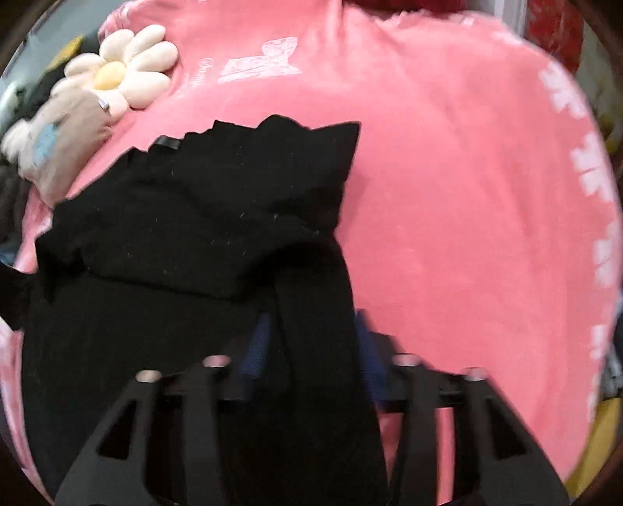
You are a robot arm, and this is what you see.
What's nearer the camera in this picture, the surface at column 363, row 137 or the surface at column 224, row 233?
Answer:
surface at column 224, row 233
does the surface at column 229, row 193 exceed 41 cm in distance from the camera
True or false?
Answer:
False.
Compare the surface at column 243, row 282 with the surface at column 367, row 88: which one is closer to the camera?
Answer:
surface at column 243, row 282
